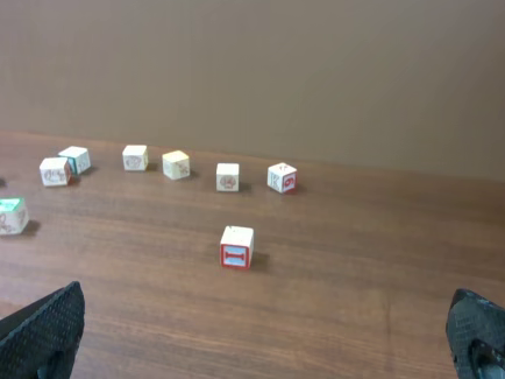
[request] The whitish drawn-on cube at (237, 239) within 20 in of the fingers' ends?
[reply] yes
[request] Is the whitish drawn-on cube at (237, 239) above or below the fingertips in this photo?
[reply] above
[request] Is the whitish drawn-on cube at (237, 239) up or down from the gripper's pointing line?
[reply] down
